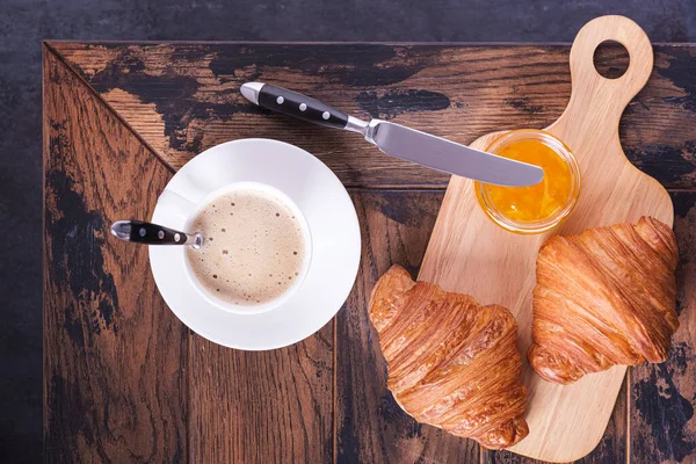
Prompt: Roughly how far is the white saucer located at (319, 220) from the glass jar located at (537, 196) in the actual scene?
Response: around 15.9 centimetres

Prompt: What depth does the camera see the butter knife at?
Response: around 74.3 centimetres

Prompt: I need to know if the croissant located at (451, 359) is closer than 46 centimetres to the camera.
Response: no

Prompt: Tell me how far into the scene the teaspoon sits, measured from the camera.
Response: around 70.3 centimetres

Prompt: Q: distance between the teaspoon located at (153, 234) and the croissant located at (451, 359)?
Response: around 23.0 centimetres

Prompt: What's the 3D distance the butter knife located at (398, 138) to the surface at (84, 222)?
Response: around 24.9 centimetres

Prompt: Report the point-to-point distance between the surface at (382, 230) and the surface at (153, 111).
Response: around 19.4 centimetres

